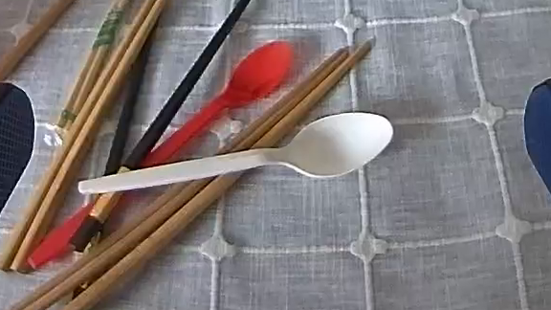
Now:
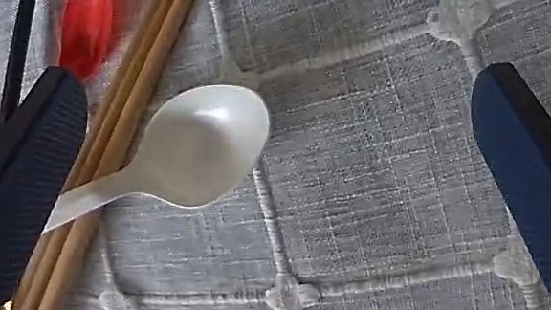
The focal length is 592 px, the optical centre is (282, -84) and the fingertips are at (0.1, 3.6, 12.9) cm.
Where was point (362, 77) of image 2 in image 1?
[434, 132]
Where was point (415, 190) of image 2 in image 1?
[453, 193]
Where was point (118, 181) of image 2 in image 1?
[272, 153]
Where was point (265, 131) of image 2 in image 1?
[386, 142]
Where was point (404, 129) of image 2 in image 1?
[452, 161]
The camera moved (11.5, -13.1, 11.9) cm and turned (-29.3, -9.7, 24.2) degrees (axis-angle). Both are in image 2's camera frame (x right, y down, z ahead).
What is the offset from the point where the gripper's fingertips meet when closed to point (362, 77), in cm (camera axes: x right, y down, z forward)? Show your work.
Match in image 1: (434, 132)
Lens distortion: large, but it has little effect on this depth
Corrected for the turn = (434, 132) rotated by (29.3, 9.7, -24.2) degrees = (556, -276)
Parallax in y = -276 − 77 = -353 px
Pixels from centre = -276 − (-84) = -192 px
Depth = (focal length × move down − pixels from centre × move ahead) ÷ parallax = (592 × (-13.1) − (-192) × 11.9) ÷ (-353) = (-7755.2 − (-2284.8)) ÷ (-353) = -5470.4 ÷ (-353) = 15.5 cm
Right of the camera = (x − centre x) × depth ÷ focal length = (362 − 282) × 15.5 ÷ 592 = 2.1 cm
Down from the camera = (y − centre y) × depth ÷ focal length = (77 − (-84)) × 15.5 ÷ 592 = 4.2 cm
Offset = (right, down, depth) − fingertips = (2.1, 4.2, 15.5) − (0.1, 3.6, 12.9) = (2.0, 0.6, 2.6) cm
Between the fingers? no
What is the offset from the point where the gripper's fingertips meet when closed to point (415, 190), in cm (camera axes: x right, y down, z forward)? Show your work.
Match in image 1: (453, 193)
Lens distortion: large, but it has little effect on this depth
Corrected for the turn = (453, 193) rotated by (29.3, 9.7, -24.2) degrees = (590, -227)
Parallax in y = -227 − 190 = -417 px
Pixels from centre = -227 − (-84) = -143 px
Depth = (focal length × move down − pixels from centre × move ahead) ÷ parallax = (592 × (-13.1) − (-143) × 11.9) ÷ (-417) = (-7755.2 − (-1701.7)) ÷ (-417) = -6053.5 ÷ (-417) = 14.5 cm
Right of the camera ≈ 3.6 cm
Down from the camera ≈ 7.4 cm
Offset = (right, down, depth) − fingertips = (3.6, 7.4, 14.5) − (0.1, 3.6, 12.9) = (3.5, 3.8, 1.6) cm
Between the fingers? no
